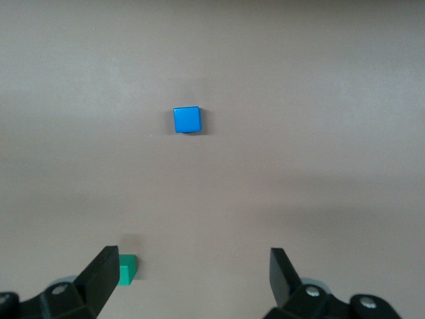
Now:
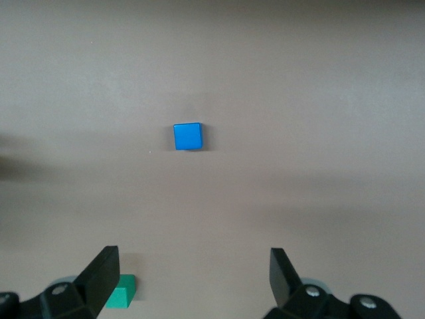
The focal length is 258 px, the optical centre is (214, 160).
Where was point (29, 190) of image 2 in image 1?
[34, 173]
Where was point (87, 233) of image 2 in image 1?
[90, 215]
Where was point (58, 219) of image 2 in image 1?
[62, 201]
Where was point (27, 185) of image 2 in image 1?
[32, 168]
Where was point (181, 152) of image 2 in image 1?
[181, 136]
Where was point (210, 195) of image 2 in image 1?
[209, 178]
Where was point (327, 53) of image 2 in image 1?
[322, 40]
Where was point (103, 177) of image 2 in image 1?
[105, 160]
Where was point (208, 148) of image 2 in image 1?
[207, 132]
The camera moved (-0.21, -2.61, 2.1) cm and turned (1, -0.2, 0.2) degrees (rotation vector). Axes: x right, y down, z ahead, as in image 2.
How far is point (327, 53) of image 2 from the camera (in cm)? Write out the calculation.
Same point in image 1: (322, 40)
Lens distortion: small
With the camera's turn undone = (322, 40) rotated by (-1, 0.2, -0.2) degrees = (322, 45)
Disparity in y = 45 - 53 = -8 px, too small to triangulate
Estimated depth ≈ 50.6 cm
